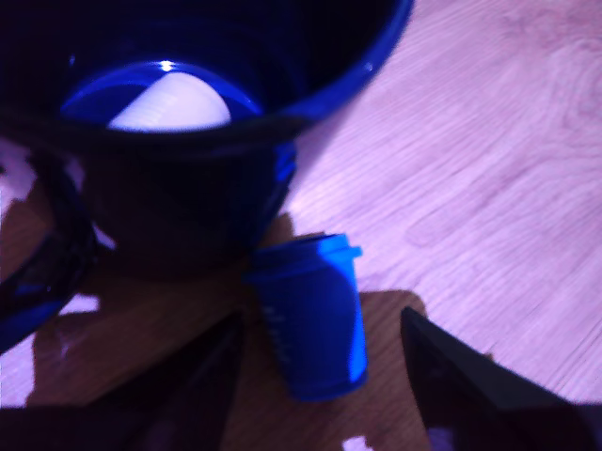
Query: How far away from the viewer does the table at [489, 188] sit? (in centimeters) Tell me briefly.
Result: The table at [489, 188] sits about 17.6cm away.
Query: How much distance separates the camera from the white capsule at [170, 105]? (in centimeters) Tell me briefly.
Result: That's 11.4cm.
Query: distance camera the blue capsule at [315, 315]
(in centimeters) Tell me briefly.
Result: That's 11.5cm.
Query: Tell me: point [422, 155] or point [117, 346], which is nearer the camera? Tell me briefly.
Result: Point [117, 346] is the nearer one.
